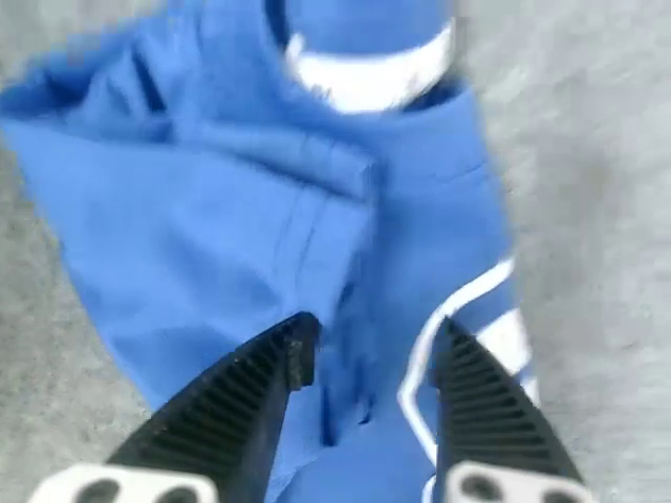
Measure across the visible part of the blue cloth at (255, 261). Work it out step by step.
Physical span ≈ 13.2 cm
Endpoints: (85, 306), (503, 196)
Span in the image = √((503 - 85)² + (306 - 196)²) = 432 px
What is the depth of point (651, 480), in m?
0.195
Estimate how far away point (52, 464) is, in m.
0.166
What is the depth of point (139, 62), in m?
0.129
